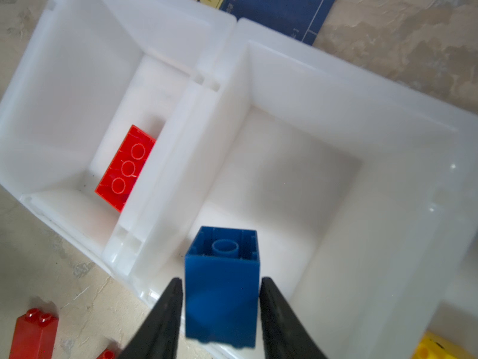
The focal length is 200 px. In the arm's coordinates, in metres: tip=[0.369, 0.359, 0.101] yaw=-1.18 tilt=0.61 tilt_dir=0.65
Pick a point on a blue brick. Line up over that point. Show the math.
Blue brick: pixel (222, 264)
Going straight down, the gripper lands at: (219, 292)
Offset right in the picture ≈ 0.003 m
Offset up in the picture ≈ 0.015 m
Picture right, in the arm's axes = (cos(yaw), sin(yaw)) = (cos(-1.18), sin(-1.18)) = (0.381, -0.925)
Picture up, in the arm's axes = (-sin(yaw), cos(yaw)) = (0.925, 0.381)
Move = offset right × picture right + offset up × picture up = 0.003 × (0.381, -0.925) + 0.015 × (0.925, 0.381) = (0.015, 0.003) m
Target = tip + move = (0.369, 0.359) + (0.015, 0.003) = (0.384, 0.362) m
Distance to move = √(0.015² + 0.003²) = 0.015 m
Lined up before the move (within 0.02 m)? 0.015 < 0.02, so yes
